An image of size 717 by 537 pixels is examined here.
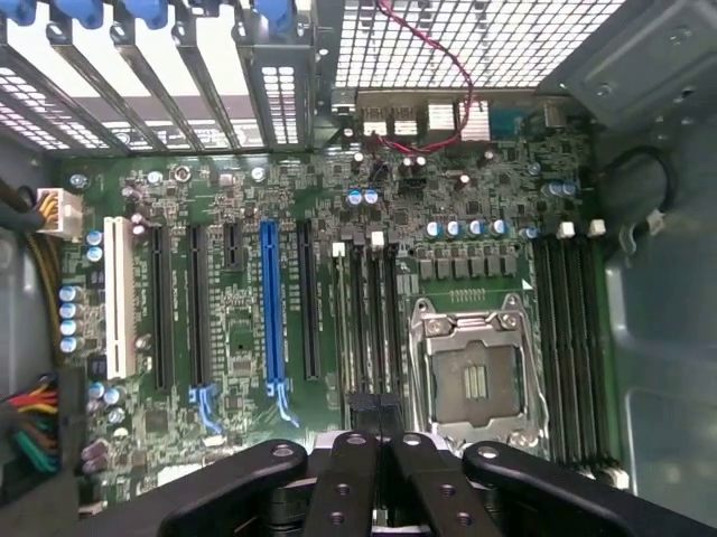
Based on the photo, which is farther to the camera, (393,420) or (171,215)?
(171,215)

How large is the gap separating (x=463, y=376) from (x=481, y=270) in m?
0.064

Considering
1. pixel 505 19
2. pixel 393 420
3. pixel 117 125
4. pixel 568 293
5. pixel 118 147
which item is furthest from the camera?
pixel 568 293

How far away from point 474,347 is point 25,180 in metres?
0.262

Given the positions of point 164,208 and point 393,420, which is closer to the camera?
point 393,420

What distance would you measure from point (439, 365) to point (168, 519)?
203 mm

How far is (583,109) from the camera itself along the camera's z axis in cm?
27.0

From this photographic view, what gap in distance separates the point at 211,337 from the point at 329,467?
6.86 inches

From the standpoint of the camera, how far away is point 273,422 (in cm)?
25.0

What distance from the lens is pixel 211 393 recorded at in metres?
0.241

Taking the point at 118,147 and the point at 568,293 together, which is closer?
the point at 118,147

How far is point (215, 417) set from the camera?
0.810 feet

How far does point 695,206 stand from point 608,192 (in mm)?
61

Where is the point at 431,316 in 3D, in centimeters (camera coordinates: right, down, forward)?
(4.4, 2.5, 26.0)

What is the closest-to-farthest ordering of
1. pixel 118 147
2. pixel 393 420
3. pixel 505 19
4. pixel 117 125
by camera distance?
pixel 393 420 → pixel 505 19 → pixel 117 125 → pixel 118 147

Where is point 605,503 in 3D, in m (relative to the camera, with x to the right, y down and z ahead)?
(0.046, 0.043, 0.081)

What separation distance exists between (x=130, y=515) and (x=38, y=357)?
0.199 m

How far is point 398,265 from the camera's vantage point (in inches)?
10.42

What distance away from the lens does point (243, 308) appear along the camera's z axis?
253 mm

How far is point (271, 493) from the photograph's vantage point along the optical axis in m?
0.093

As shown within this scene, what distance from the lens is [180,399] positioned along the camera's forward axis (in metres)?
0.246

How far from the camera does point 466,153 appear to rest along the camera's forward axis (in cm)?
26.9

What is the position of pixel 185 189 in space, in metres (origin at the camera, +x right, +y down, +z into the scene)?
(-0.100, -0.049, 0.255)
